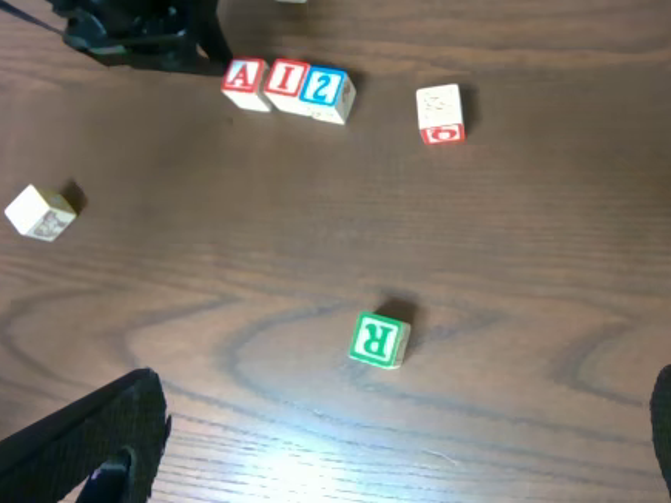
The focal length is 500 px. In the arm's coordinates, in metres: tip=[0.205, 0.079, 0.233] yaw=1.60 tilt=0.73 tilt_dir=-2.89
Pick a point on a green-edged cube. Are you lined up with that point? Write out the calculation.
Green-edged cube: at (380, 340)
Going straight down, the gripper lands at: (476, 378)
Gap right in the picture ≈ -0.057 m
Gap up in the picture ≈ 0.024 m
Picture right, in the arm's axes = (cos(yaw), sin(yaw)) = (cos(1.60), sin(1.60)) = (-0.029, 1.000)
Picture up, in the arm's axes = (-sin(yaw), cos(yaw)) = (-1.000, -0.029)
Move = gap right × picture right + gap up × picture up = -0.057 × (-0.029, 1.000) + 0.024 × (-1.000, -0.029) = (-0.022, -0.058) m
Goal = tip + move = (0.205, 0.079) + (-0.022, -0.058) = (0.183, 0.021) m
Distance to move = √((-0.022)² + (-0.058)²) = 0.062 m
Lined up (within 0.02 m)? 0.062 ≥ 0.02, so no
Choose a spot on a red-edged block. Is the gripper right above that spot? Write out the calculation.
Red-edged block: at (290, 71)
Going straight down, the gripper lands at: (476, 378)
Gap right in the picture ≈ -0.129 m
Gap up in the picture ≈ 0.220 m
Picture right, in the arm's axes = (cos(yaw), sin(yaw)) = (cos(1.60), sin(1.60)) = (-0.029, 1.000)
Picture up, in the arm's axes = (-sin(yaw), cos(yaw)) = (-1.000, -0.029)
Move = gap right × picture right + gap up × picture up = -0.129 × (-0.029, 1.000) + 0.220 × (-1.000, -0.029) = (-0.216, -0.135) m
Goal = tip + move = (0.205, 0.079) + (-0.216, -0.135) = (-0.011, -0.056) m
Distance to move = √((-0.216)² + (-0.135)²) = 0.255 m
Lined up (within 0.02 m)? 0.255 ≥ 0.02, so no
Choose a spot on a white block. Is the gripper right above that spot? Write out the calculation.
White block: at (40, 215)
Going straight down, the gripper lands at: (476, 378)
Gap right in the picture ≈ -0.332 m
Gap up in the picture ≈ 0.119 m
Picture right, in the arm's axes = (cos(yaw), sin(yaw)) = (cos(1.60), sin(1.60)) = (-0.029, 1.000)
Picture up, in the arm's axes = (-sin(yaw), cos(yaw)) = (-1.000, -0.029)
Move = gap right × picture right + gap up × picture up = -0.332 × (-0.029, 1.000) + 0.119 × (-1.000, -0.029) = (-0.109, -0.335) m
Goal = tip + move = (0.205, 0.079) + (-0.109, -0.335) = (0.096, -0.256) m
Distance to move = √((-0.109)² + (-0.335)²) = 0.352 m
Lined up (within 0.02 m)? 0.352 ≥ 0.02, so no
